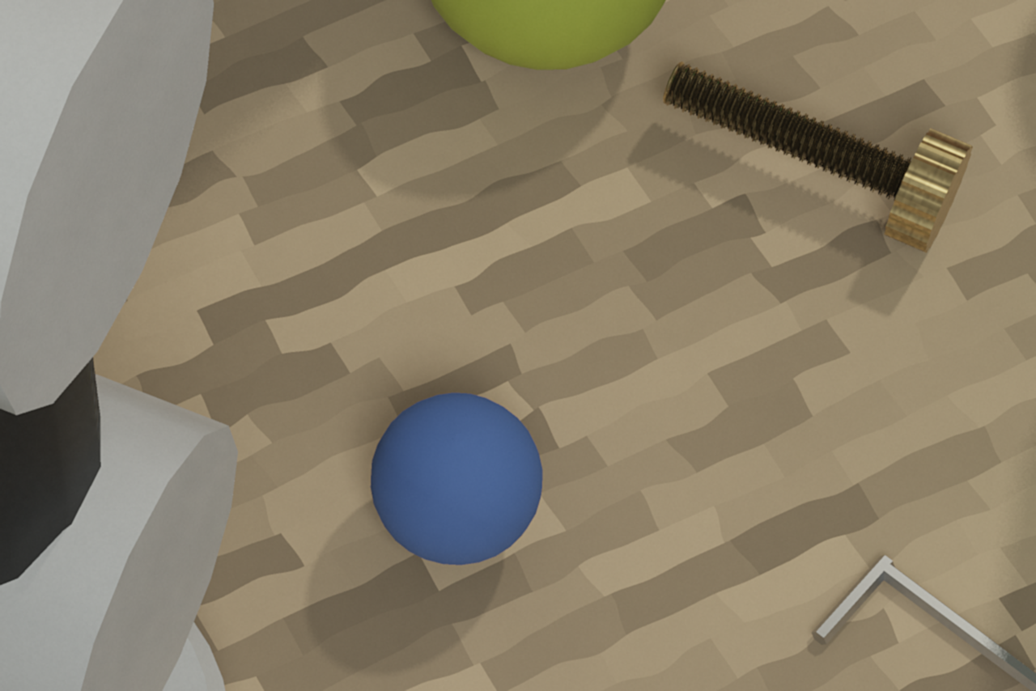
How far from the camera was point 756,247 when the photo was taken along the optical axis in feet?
2.798

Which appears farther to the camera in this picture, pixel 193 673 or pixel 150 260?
pixel 150 260

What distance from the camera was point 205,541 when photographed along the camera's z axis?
674 millimetres

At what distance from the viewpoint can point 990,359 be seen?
0.840 metres

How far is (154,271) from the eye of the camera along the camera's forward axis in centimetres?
84.0

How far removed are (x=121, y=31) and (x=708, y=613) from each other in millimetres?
337

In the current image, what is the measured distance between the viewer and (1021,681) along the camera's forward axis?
0.794 m

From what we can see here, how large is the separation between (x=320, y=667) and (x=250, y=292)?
0.335 ft

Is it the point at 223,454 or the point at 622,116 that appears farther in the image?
the point at 622,116

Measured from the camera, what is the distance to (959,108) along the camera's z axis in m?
0.878

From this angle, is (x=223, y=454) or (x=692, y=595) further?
(x=692, y=595)

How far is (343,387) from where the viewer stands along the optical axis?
0.827 metres

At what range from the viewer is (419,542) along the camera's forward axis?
78.1cm

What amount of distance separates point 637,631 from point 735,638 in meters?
0.023

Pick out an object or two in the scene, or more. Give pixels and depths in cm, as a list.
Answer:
- bolt (836, 151): 84.7 cm

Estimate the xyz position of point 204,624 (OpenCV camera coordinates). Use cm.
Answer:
(-7.2, 6.4, 79.3)

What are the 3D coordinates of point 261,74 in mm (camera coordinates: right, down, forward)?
(-65, -69, 872)

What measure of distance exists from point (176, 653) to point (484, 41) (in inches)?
8.74
